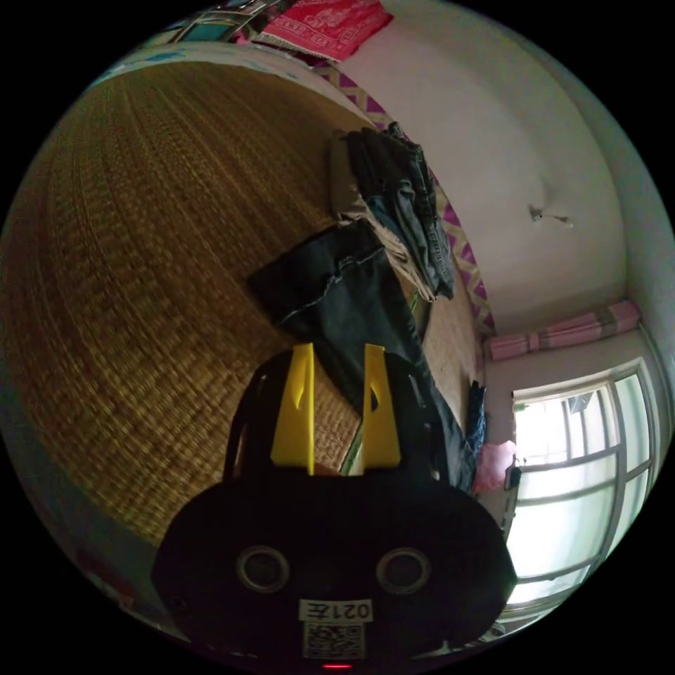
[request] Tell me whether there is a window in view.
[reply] Yes, there is.
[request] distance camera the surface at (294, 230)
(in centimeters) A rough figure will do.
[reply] 24
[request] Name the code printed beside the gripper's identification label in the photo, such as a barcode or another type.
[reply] A QR code
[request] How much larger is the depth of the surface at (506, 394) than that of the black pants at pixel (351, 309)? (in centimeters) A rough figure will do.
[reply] 143
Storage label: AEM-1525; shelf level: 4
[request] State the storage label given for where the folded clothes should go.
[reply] The storage label is AEM-1525.
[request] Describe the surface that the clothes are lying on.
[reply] The clothes are lying on a brown woven straw mat.
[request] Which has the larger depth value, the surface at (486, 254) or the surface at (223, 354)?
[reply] surface at (486, 254)
